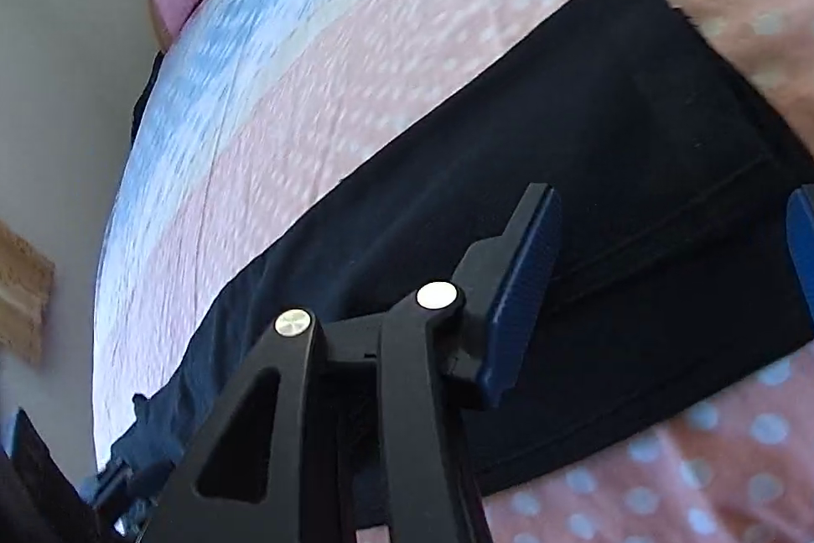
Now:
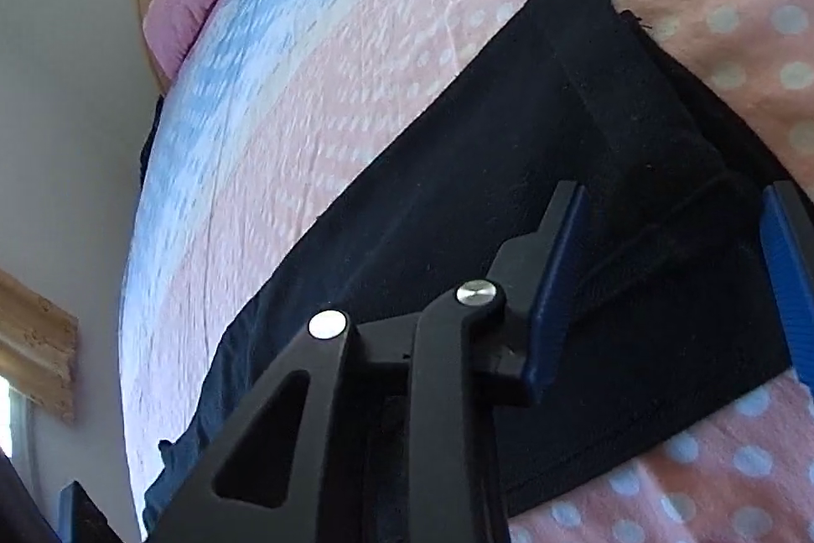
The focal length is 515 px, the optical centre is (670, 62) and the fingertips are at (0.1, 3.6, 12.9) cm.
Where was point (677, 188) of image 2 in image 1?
[723, 171]
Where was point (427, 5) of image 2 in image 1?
out of view
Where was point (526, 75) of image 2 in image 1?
[579, 59]
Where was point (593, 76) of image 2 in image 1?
[647, 62]
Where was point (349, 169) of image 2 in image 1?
[376, 135]
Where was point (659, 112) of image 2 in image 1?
[709, 98]
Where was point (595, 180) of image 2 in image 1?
[643, 156]
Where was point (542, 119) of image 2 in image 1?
[596, 100]
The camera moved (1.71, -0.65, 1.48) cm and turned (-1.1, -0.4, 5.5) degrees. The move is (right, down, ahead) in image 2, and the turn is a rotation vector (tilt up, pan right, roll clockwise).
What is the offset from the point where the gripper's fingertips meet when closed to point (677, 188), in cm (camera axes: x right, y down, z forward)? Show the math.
In image 1: (723, 171)
Lens distortion: small
Corrected for the turn = (723, 171) rotated by (1.1, 0.4, -5.5) degrees = (736, 155)
Shift in x = 736 − 677 = 59 px
Pixels from centre = 736 − 670 = 66 px
Depth = (focal length × move right − pixels from centre × move ahead) / shift = (515 × 1.71 − 66 × 1.48) / 59 = (880.65 − 97.68) / 59 = 782.97 / 59 = 13.3 cm
Right of the camera = (x − centre x) × depth / focal length = (677 − 670) × 13.3 / 515 = 0.2 cm
Down from the camera = (y − centre y) × depth / focal length = (188 − 62) × 13.3 / 515 = 3.3 cm
From the fingertips = (right, down, depth) − fingertips = (0.2, 3.3, 13.3) − (0.1, 3.6, 12.9) = (0.1, -0.3, 0.4) cm
Between the fingers? yes
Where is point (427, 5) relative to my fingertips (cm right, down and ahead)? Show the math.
In image 1: out of view, so can't triangulate
Depth ≈ 29.0 cm
Right of the camera ≈ -15.0 cm
Down from the camera ≈ -3.5 cm
From the fingertips = (right, down, depth) − fingertips = (-15.0, -3.5, 29.0) − (0.1, 3.6, 12.9) = (-15.1, -7.1, 16.1) cm
Between the fingers? no
